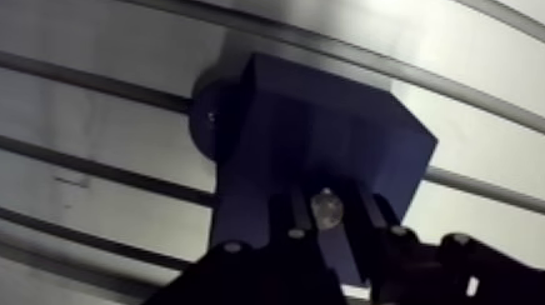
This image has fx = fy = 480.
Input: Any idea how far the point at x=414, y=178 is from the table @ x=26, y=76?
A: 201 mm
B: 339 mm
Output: A
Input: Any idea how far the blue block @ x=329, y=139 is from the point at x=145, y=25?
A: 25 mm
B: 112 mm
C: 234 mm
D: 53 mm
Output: B
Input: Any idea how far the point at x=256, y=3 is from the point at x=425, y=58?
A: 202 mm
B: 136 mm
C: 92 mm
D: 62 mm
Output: C
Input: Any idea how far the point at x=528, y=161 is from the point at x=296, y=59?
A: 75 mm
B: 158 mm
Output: B
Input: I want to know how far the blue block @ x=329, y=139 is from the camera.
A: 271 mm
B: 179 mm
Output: B
